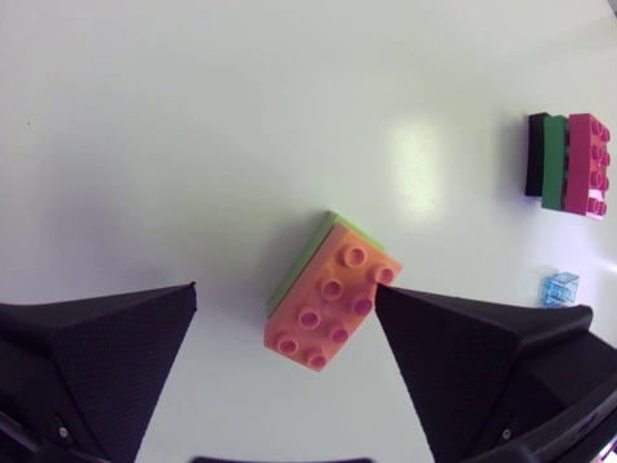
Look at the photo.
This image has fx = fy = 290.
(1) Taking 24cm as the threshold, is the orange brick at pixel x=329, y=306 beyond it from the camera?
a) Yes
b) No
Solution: b
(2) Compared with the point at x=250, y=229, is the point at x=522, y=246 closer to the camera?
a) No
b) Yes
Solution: a
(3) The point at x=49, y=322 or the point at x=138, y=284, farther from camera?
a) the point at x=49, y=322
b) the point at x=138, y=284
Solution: b
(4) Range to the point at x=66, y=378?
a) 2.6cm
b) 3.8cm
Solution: b
